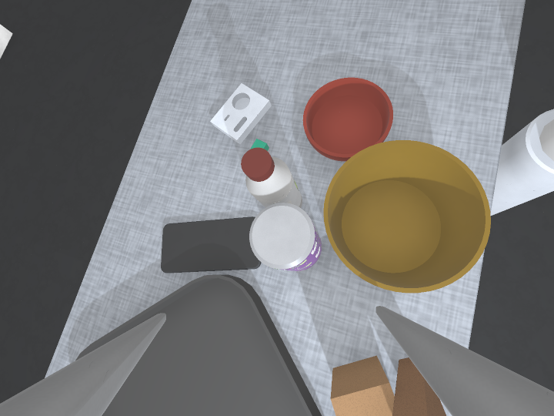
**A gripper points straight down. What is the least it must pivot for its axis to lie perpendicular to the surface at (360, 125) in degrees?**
Around 0 degrees.

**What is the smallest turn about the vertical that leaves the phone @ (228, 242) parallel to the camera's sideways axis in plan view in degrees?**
Around 2 degrees.

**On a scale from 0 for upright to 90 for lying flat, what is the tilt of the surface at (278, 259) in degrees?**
Around 90 degrees.

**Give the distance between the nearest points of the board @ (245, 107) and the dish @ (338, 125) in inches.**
Around 2.6 inches.

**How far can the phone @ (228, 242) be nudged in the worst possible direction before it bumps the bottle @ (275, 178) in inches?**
Around 0.8 inches.

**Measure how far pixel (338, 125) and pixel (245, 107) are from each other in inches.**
Around 6.0 inches.

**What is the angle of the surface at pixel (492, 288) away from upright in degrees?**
Around 90 degrees.

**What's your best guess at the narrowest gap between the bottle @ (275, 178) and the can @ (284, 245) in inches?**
Around 0.3 inches.

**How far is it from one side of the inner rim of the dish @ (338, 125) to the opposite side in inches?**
Around 4.3 inches.

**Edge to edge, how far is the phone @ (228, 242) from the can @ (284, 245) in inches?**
Around 0.7 inches.

